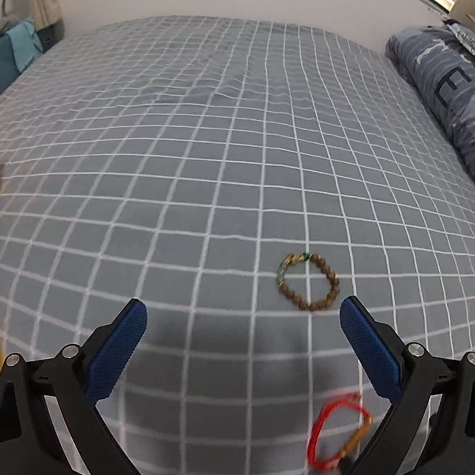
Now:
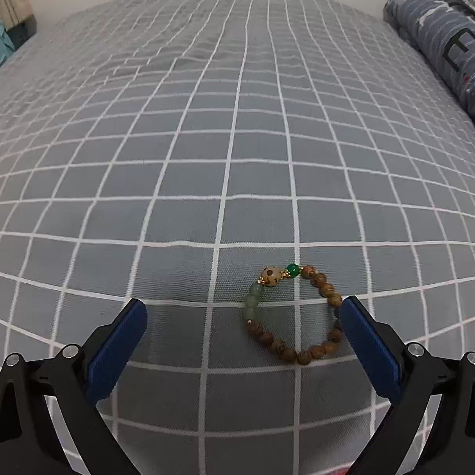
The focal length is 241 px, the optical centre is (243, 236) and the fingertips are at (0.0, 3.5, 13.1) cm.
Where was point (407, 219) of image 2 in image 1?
[381, 230]
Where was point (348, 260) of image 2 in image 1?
[340, 254]
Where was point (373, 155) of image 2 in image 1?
[361, 185]
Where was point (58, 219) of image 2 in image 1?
[135, 215]
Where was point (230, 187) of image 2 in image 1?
[264, 205]
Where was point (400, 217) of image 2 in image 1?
[377, 229]
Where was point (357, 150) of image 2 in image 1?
[348, 181]
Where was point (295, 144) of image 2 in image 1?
[306, 176]
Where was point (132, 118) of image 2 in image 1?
[186, 144]
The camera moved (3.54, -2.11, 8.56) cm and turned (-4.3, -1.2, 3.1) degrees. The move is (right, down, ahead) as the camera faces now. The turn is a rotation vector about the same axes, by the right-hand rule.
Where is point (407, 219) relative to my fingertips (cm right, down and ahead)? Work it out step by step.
Same point in image 1: (381, 230)
Lens distortion: too large to triangulate
Depth by eye: about 16.7 cm
Right of the camera: about 13.7 cm
Down from the camera: about -1.4 cm
From the fingertips = (right, down, depth) - fingertips = (13.7, -1.4, 16.7) - (0.0, 3.5, 13.1) = (13.7, -4.9, 3.6) cm
Would closing now pinch that exact spot? no
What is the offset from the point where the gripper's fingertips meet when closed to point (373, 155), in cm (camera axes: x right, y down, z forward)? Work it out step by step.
Same point in image 1: (361, 185)
Lens distortion: too large to triangulate
Depth by eye: about 20.3 cm
Right of the camera: about 12.9 cm
Down from the camera: about -8.0 cm
From the fingertips = (right, down, depth) - fingertips = (12.9, -8.0, 20.3) - (0.0, 3.5, 13.1) = (12.9, -11.5, 7.2) cm
Would closing now pinch that exact spot? no
